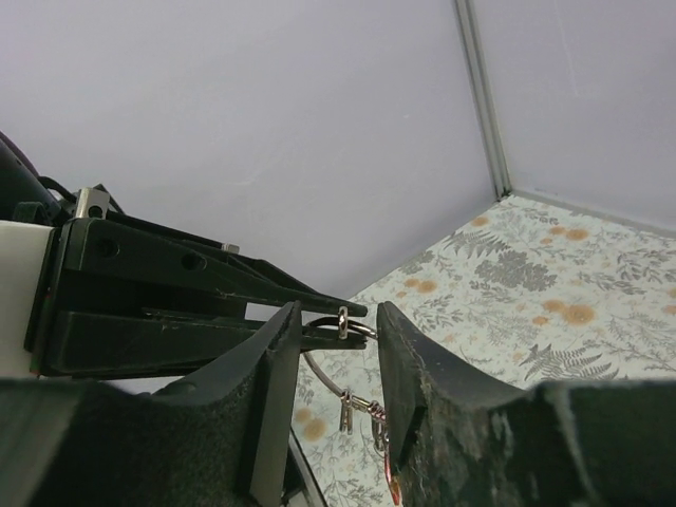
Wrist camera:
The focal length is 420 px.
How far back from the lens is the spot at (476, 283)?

The spot at (476, 283) appears at a camera distance of 79 cm.

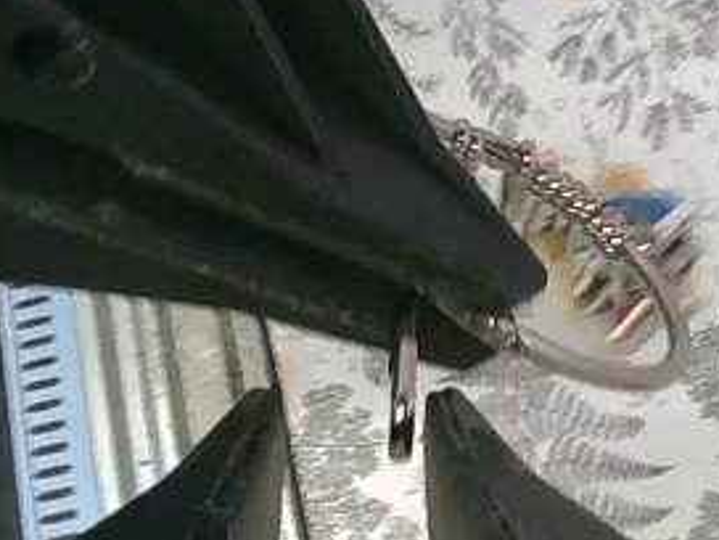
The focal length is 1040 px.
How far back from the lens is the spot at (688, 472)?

The spot at (688, 472) appears at a camera distance of 45 cm.

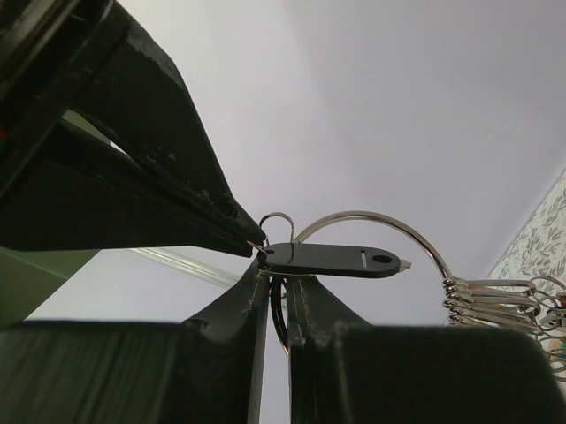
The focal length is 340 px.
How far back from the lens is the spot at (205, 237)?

The spot at (205, 237) appears at a camera distance of 10 cm.

